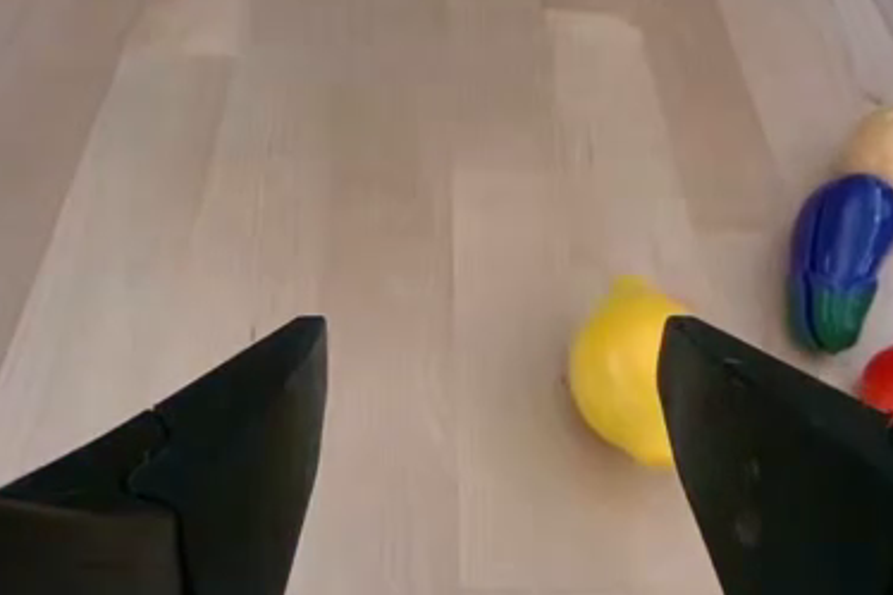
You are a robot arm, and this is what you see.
* **forward gap from the jaw tips along the gripper's pointing direction to the yellow lemon at pixel 617,350:** 103 mm
* **the yellow lemon at pixel 617,350 sideways distance from gripper:** right by 46 mm
* **up-down alignment to the yellow lemon at pixel 617,350, tool frame:** down by 59 mm
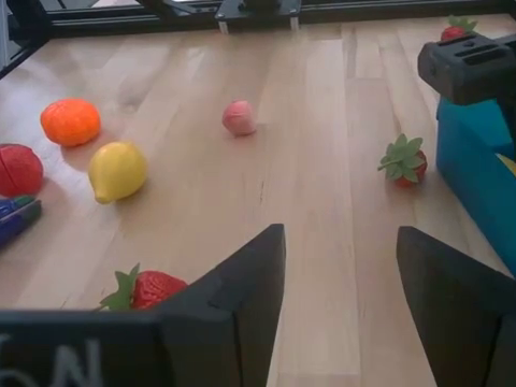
* **forward gap from the jaw tips along the gripper's pointing direction to the red strawberry at pixel 463,25:** 371 mm
* **the red strawberry at pixel 463,25 sideways distance from gripper:** right by 180 mm
* **up-down alignment to the red strawberry at pixel 463,25, tool frame:** up by 96 mm
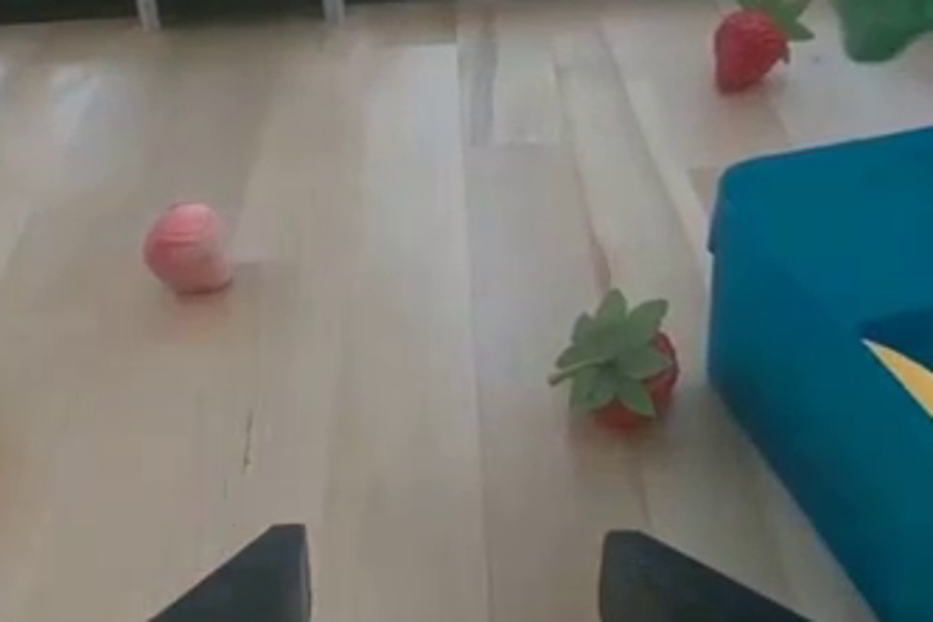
* **forward gap from the jaw tips along the gripper's pointing direction to the strawberry at pixel 763,26:** 356 mm
* **the strawberry at pixel 763,26 sideways distance from gripper:** right by 170 mm
* **up-down alignment to the strawberry at pixel 763,26, tool frame:** up by 88 mm
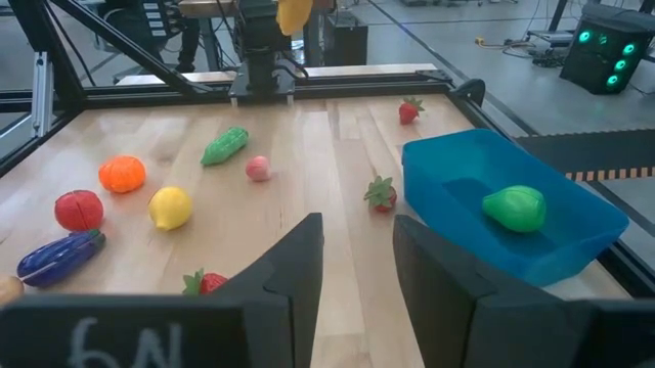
* **forward gap from the jaw tips along the gripper's pointing direction to the pink ball at pixel 258,168:** 315 mm
* **the pink ball at pixel 258,168 sideways distance from gripper:** left by 99 mm
